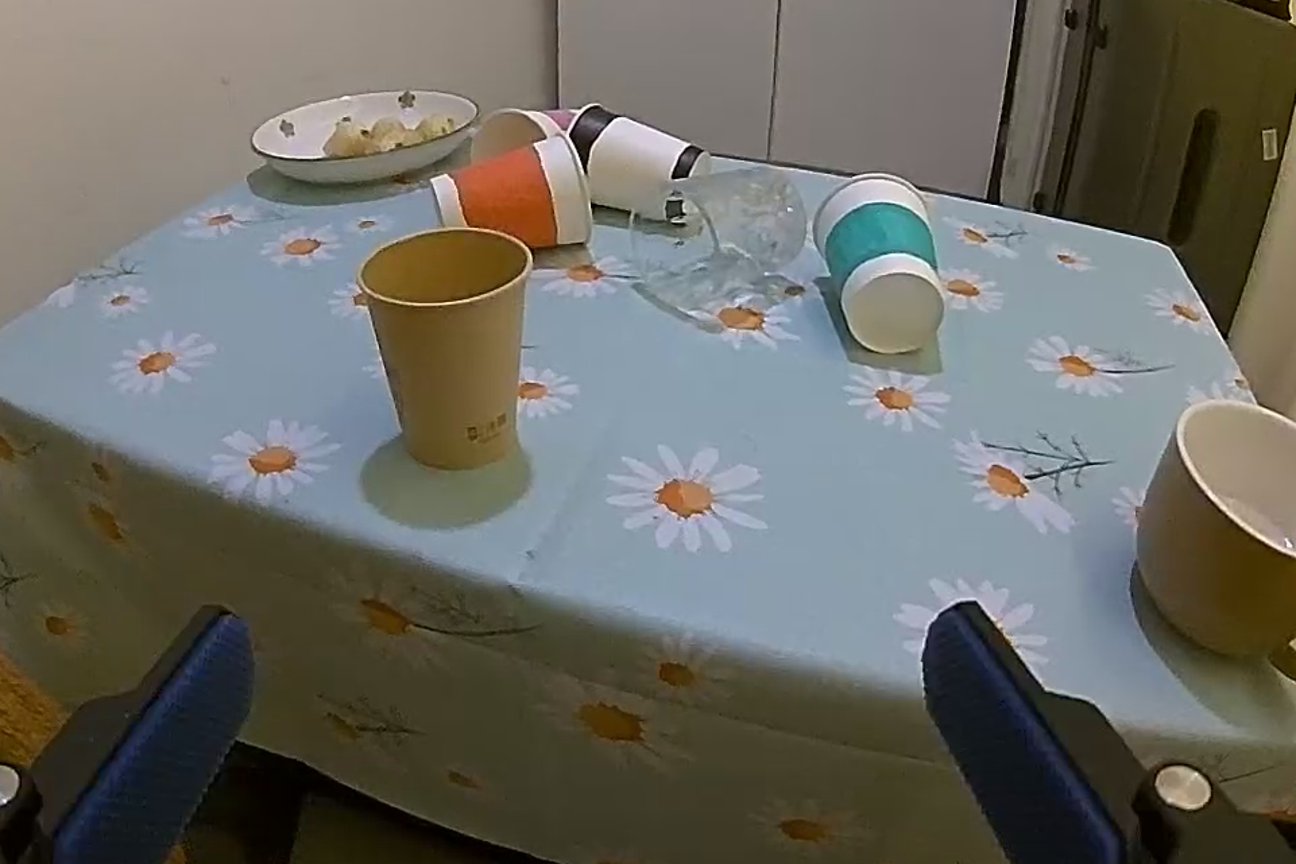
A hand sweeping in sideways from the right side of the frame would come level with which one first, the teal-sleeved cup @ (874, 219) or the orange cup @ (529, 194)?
the teal-sleeved cup

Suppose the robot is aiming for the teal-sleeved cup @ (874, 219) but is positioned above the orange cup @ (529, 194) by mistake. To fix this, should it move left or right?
right

